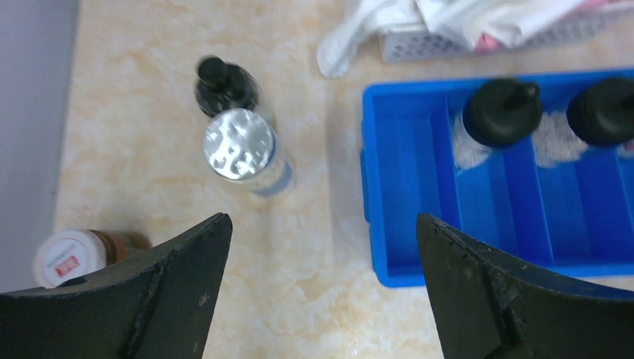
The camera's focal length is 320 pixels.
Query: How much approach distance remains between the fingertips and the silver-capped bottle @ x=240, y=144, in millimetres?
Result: 101mm
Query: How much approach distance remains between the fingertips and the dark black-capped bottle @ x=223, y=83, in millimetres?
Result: 169mm
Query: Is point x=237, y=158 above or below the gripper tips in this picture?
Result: above
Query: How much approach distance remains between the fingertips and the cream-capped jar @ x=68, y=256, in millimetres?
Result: 54mm
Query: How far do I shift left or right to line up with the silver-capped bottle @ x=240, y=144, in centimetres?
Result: left 6.4cm
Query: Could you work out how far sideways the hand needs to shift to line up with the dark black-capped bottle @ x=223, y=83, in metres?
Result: left 0.088m
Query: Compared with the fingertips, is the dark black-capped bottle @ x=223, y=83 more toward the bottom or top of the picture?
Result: top
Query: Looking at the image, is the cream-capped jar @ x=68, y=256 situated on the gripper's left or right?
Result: left
